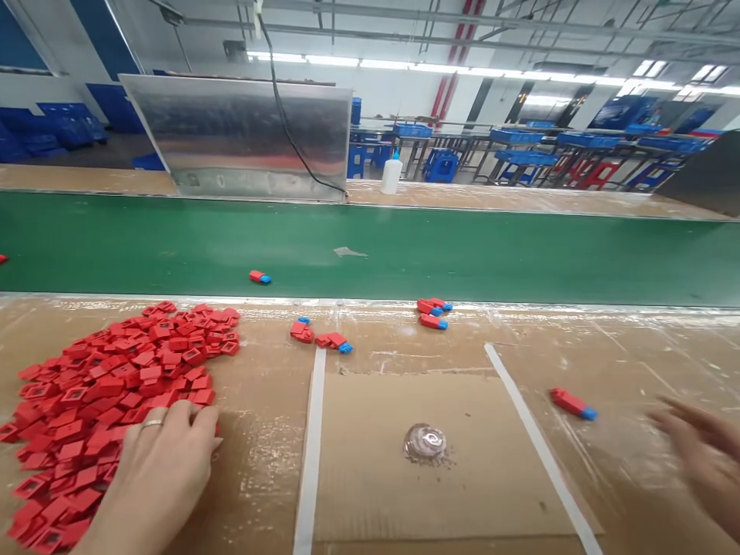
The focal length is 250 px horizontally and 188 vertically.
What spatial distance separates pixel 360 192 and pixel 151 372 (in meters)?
1.00

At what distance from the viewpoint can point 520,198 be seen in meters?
1.21

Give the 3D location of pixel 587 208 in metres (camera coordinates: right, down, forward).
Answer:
(0.937, -0.397, 1.192)

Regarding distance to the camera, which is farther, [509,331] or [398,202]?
[398,202]

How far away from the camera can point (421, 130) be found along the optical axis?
10.118 ft

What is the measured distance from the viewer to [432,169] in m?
3.70

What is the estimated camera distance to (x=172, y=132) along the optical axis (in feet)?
2.21

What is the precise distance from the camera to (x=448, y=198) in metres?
1.07

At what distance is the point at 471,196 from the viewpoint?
1137mm

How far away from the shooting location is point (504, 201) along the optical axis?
1125mm

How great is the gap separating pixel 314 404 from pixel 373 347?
5.26 inches

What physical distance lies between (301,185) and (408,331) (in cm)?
77.0

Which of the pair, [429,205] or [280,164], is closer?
[280,164]

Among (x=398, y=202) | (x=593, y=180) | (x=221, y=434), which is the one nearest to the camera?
(x=221, y=434)

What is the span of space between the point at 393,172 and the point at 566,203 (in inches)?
32.79

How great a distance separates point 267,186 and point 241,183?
3.57 inches

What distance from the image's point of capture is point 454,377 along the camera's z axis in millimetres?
365

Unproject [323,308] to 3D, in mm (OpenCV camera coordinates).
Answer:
(-88, 77, 447)

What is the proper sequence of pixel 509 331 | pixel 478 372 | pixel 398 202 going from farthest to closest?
pixel 398 202
pixel 509 331
pixel 478 372

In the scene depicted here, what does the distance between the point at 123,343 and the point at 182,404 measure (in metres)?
0.16

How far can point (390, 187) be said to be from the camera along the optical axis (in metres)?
1.03

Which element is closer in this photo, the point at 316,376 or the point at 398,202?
the point at 316,376

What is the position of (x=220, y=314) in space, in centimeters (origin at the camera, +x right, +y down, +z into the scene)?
(-24.9, 8.1, 38.0)
